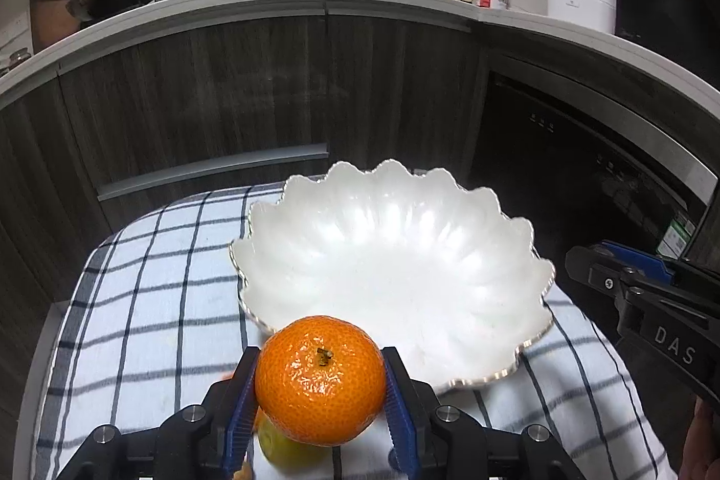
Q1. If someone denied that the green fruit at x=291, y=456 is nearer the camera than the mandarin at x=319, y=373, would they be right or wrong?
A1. right

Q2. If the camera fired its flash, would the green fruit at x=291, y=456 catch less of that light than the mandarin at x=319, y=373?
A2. yes

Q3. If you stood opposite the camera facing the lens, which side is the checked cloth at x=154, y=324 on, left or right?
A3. right

